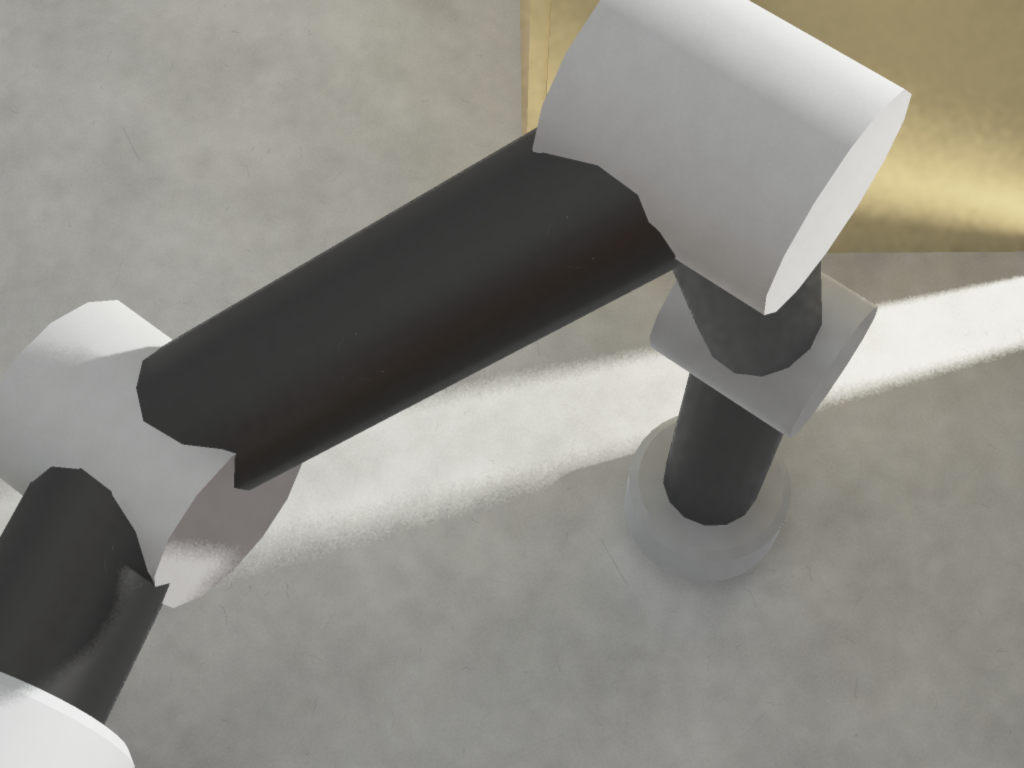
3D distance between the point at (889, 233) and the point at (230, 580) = 0.356 m
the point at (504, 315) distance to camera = 0.325 m
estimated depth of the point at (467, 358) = 0.335 m
